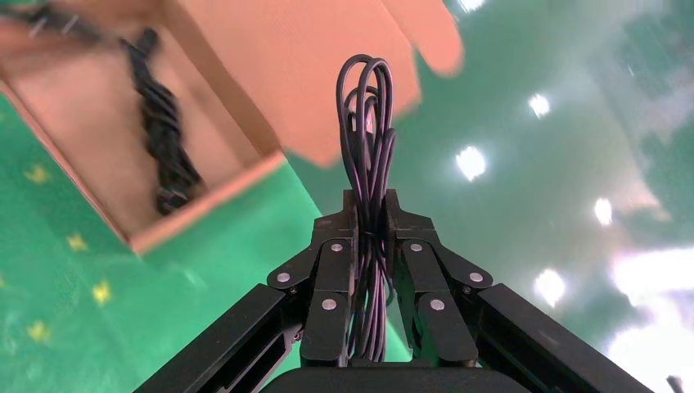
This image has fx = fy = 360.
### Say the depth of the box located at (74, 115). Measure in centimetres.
roughly 36.6 centimetres

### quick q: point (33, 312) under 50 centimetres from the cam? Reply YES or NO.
YES

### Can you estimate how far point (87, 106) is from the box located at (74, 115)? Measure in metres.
roughly 0.015 metres

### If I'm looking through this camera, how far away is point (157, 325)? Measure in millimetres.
roughly 350 millimetres

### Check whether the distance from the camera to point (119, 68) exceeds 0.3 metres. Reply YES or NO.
YES

